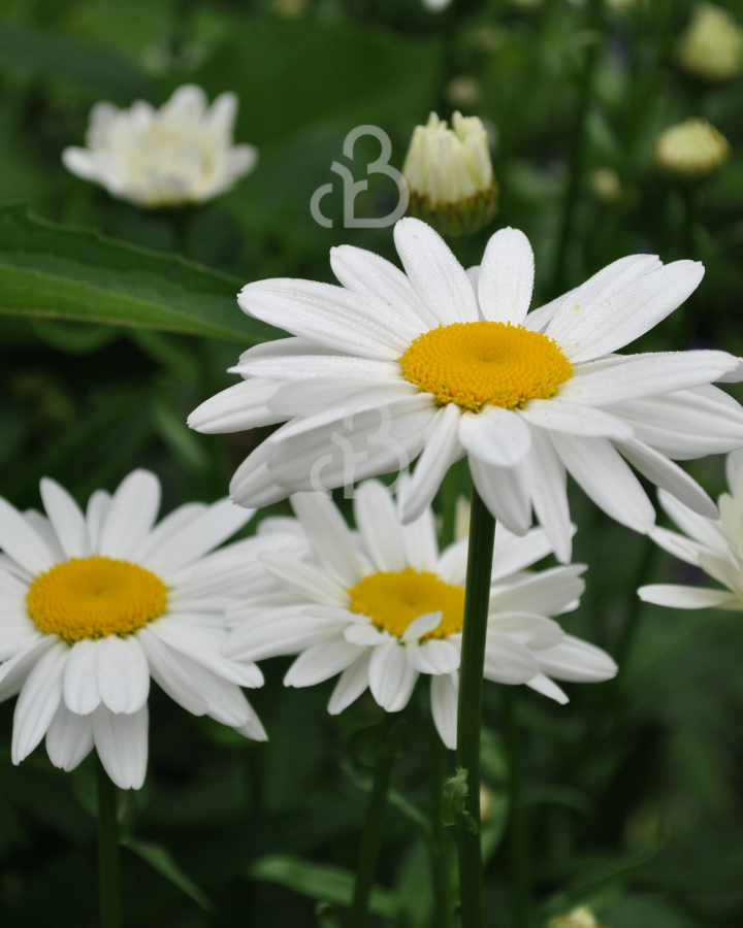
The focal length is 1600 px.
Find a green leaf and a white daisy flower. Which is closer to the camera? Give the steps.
Green leaf: pixel (320, 882), depth ≈ 28.8 cm
White daisy flower: pixel (407, 610), depth ≈ 25.1 cm
Depths: 25.1 < 28.8
Closer to the camera: white daisy flower
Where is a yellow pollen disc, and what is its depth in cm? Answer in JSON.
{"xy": [486, 365], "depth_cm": 21.8}
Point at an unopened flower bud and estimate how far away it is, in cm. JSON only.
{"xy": [451, 175], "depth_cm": 28.3}
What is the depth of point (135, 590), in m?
0.26
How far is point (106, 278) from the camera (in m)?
0.28
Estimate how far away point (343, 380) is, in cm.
21.1
